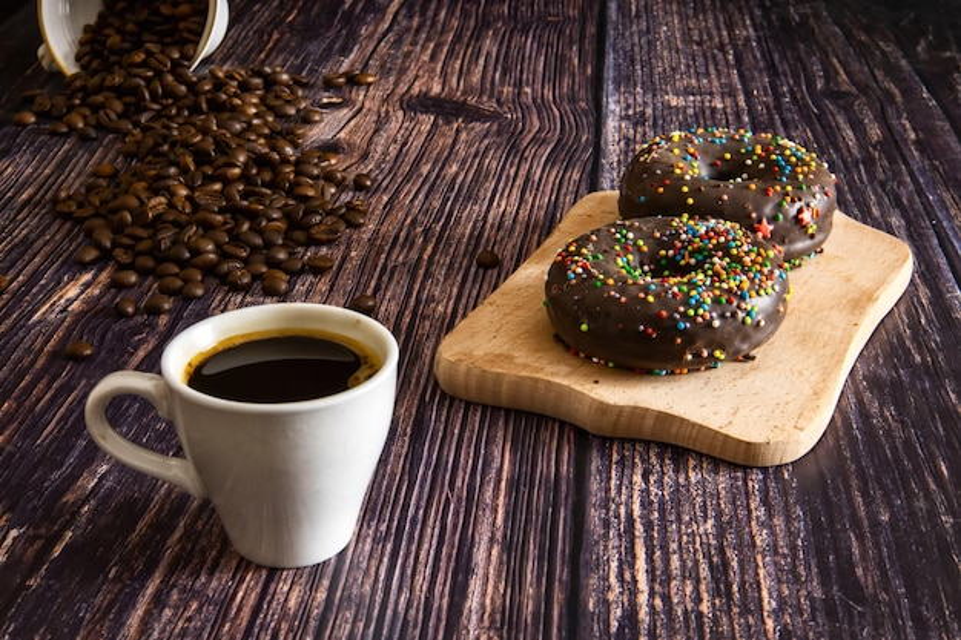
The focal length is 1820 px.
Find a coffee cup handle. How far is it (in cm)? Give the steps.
Pixel: (129, 448)
Edges: (102, 379), (195, 496)
Size in pixels = sqrt((195 - 102)^2 + (496 - 379)^2) = 149 px
Physical size ≈ 4.3 cm
Distance from the camera = focal length * physical size / size in pixels = 1820 * 4.3 / 149 = 52.5 cm
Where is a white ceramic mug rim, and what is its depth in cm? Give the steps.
Pixel: (188, 333)
Edges: (160, 364), (396, 352)
Size in pixels = sqrt((396 - 160)^2 + (364 - 352)^2) = 236 px
Physical size ≈ 6.7 cm
Distance from the camera = focal length * physical size / size in pixels = 1820 * 6.7 / 236 = 51.7 cm
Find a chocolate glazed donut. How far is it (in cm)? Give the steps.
Pixel: (665, 293)
Edges: (545, 300), (788, 290)
Size in pixels = sqrt((788 - 545)^2 + (300 - 290)^2) = 243 px
Physical size ≈ 8.2 cm
Distance from the camera = focal length * physical size / size in pixels = 1820 * 8.2 / 243 = 61.4 cm
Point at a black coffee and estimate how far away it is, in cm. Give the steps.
Pixel: (280, 369)
Edges: (186, 372), (376, 364)
Size in pixels = sqrt((376 - 186)^2 + (372 - 364)^2) = 190 px
Physical size ≈ 5.5 cm
Distance from the camera = focal length * physical size / size in pixels = 1820 * 5.5 / 190 = 52.7 cm
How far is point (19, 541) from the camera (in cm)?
54.5
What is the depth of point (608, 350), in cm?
61.1
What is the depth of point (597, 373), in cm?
61.6
